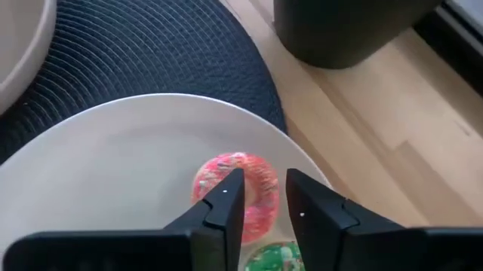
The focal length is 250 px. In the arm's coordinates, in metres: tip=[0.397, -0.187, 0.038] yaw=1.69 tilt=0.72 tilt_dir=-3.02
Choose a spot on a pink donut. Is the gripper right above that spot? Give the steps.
Pink donut: at (252, 184)
Where the gripper would land: (265, 185)
Error right in the image ~ -0.007 m
Error up in the image ~ 0.001 m
Image right, in the arm's axes = (cos(yaw), sin(yaw)) = (cos(1.69), sin(1.69)) = (-0.119, 0.993)
Image up, in the arm's axes = (-sin(yaw), cos(yaw)) = (-0.993, -0.119)
Move = error right * image right + error up * image up = -0.007 * (-0.119, 0.993) + 0.001 * (-0.993, -0.119) = (0.000, -0.007) m
New position = tip + move = (0.397, -0.187) + (0.000, -0.007) = (0.397, -0.194) m
Distance to move = sqrt(0.000**2 + (-0.007)**2) = 0.007 m
Lined up (within 0.02 m)? 0.007 < 0.02, so yes
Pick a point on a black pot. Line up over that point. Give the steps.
Black pot: at (347, 30)
Where the gripper would land: (265, 185)
Error right in the image ~ 0.045 m
Error up in the image ~ 0.079 m
Image right, in the arm's axes = (cos(yaw), sin(yaw)) = (cos(1.69), sin(1.69)) = (-0.119, 0.993)
Image up, in the arm's axes = (-sin(yaw), cos(yaw)) = (-0.993, -0.119)
Move = error right * image right + error up * image up = 0.045 * (-0.119, 0.993) + 0.079 * (-0.993, -0.119) = (-0.084, 0.035) m
New position = tip + move = (0.397, -0.187) + (-0.084, 0.035) = (0.313, -0.152) m
Distance to move = sqrt((-0.084)**2 + 0.035**2) = 0.091 m
Lined up before moving (within 0.02 m)? 0.091 >= 0.02, so no
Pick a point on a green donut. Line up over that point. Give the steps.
Green donut: at (272, 258)
Where the gripper would land: (265, 185)
Error right in the image ~ 0.003 m
Error up in the image ~ -0.035 m
Image right, in the arm's axes = (cos(yaw), sin(yaw)) = (cos(1.69), sin(1.69)) = (-0.119, 0.993)
Image up, in the arm's axes = (-sin(yaw), cos(yaw)) = (-0.993, -0.119)
Move = error right * image right + error up * image up = 0.003 * (-0.119, 0.993) + (-0.035) * (-0.993, -0.119) = (0.034, 0.007) m
New position = tip + move = (0.397, -0.187) + (0.034, 0.007) = (0.431, -0.180) m
Distance to move = sqrt(0.034**2 + 0.007**2) = 0.035 m
Lined up before moving (within 0.02 m)? 0.035 >= 0.02, so no
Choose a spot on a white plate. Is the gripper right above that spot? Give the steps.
White plate: at (113, 150)
Where the gripper would land: (265, 185)
Error right in the image ~ -0.088 m
Error up in the image ~ 0.022 m
Image right, in the arm's axes = (cos(yaw), sin(yaw)) = (cos(1.69), sin(1.69)) = (-0.119, 0.993)
Image up, in the arm's axes = (-sin(yaw), cos(yaw)) = (-0.993, -0.119)
Move = error right * image right + error up * image up = -0.088 * (-0.119, 0.993) + 0.022 * (-0.993, -0.119) = (-0.011, -0.090) m
New position = tip + move = (0.397, -0.187) + (-0.011, -0.090) = (0.386, -0.277) m
Distance to move = sqrt((-0.011)**2 + (-0.090)**2) = 0.091 m
Lined up (within 0.02 m)? 0.091 >= 0.02, so no
